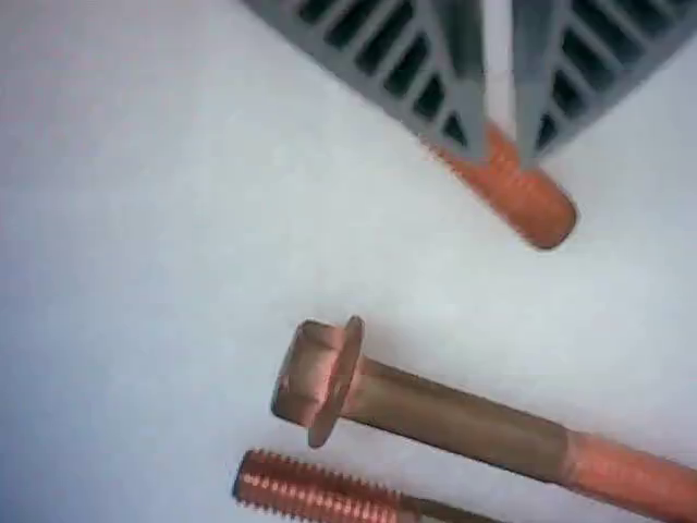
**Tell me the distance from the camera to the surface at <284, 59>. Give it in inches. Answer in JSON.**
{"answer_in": 7.9}

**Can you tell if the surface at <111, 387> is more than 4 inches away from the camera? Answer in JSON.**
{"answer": true}

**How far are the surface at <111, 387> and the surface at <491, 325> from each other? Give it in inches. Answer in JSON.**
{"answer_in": 5.0}

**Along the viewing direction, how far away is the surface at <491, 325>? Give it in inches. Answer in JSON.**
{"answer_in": 6.4}

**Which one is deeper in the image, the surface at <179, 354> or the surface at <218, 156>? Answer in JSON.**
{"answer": "surface at <218, 156>"}

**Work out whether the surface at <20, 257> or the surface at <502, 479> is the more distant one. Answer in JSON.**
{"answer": "surface at <20, 257>"}

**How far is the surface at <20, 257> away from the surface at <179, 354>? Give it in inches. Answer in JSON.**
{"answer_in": 2.7}

